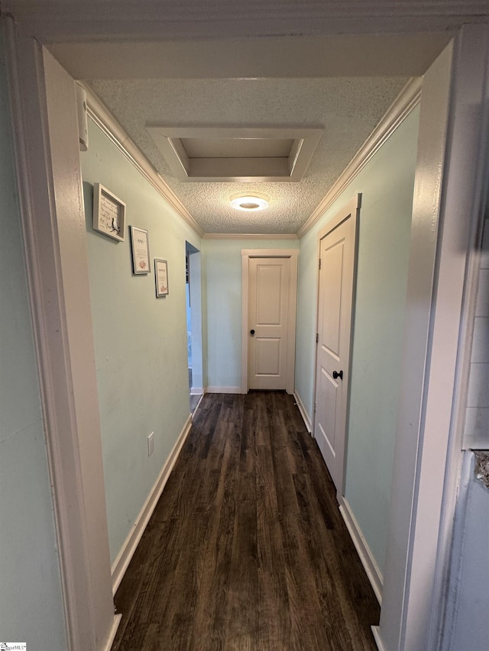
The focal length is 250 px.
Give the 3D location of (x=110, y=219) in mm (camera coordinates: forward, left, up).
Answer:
(1137, 618, 489)

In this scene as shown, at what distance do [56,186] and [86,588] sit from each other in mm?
1317

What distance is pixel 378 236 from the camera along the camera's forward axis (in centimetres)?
123

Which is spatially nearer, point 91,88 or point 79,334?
point 79,334

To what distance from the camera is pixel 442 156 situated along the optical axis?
26.8 inches

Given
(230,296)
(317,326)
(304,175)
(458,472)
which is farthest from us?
(230,296)

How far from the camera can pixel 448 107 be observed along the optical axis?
662 mm

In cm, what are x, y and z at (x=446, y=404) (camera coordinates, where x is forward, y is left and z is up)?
(73, -60, -23)

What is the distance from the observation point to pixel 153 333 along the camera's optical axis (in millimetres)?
1705

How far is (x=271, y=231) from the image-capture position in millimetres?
3115

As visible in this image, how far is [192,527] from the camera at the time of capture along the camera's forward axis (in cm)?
150

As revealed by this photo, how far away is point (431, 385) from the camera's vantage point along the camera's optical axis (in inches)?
28.9

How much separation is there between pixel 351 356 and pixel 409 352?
76 cm

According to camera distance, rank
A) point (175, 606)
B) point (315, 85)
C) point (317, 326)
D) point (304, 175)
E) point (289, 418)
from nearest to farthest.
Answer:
point (315, 85)
point (175, 606)
point (304, 175)
point (317, 326)
point (289, 418)

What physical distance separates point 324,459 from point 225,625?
129cm

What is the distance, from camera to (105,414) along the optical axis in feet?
3.72

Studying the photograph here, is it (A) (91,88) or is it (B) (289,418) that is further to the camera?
(B) (289,418)

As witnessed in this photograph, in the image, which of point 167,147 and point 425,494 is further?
point 167,147

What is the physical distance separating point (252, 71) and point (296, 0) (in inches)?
6.4

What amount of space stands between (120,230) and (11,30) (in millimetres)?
655

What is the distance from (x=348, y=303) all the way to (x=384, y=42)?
45.5 inches

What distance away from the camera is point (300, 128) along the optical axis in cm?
115

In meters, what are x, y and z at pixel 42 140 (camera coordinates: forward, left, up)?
(0.68, 0.55, 0.51)
